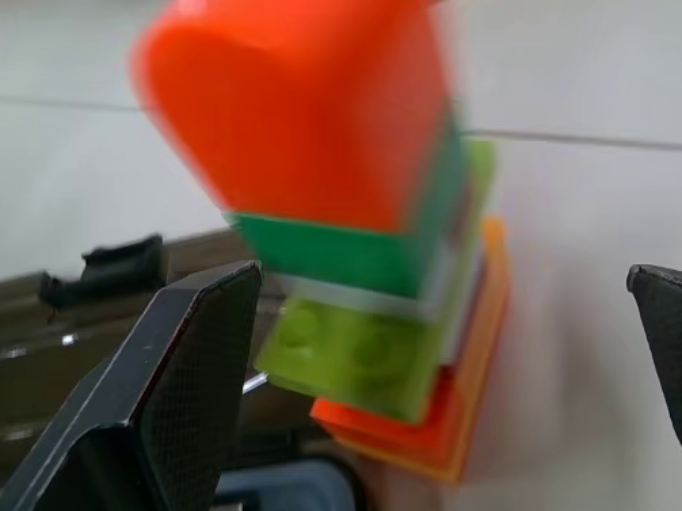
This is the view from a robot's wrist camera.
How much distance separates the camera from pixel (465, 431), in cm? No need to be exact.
Estimated at 14 centimeters.
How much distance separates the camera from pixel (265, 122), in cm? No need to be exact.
Estimated at 7 centimeters.
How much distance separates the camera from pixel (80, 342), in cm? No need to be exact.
Estimated at 20 centimeters.
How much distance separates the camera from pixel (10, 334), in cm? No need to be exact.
Estimated at 22 centimeters.
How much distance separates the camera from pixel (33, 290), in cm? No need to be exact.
Estimated at 23 centimeters.
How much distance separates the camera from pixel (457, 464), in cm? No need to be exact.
Estimated at 14 centimeters.
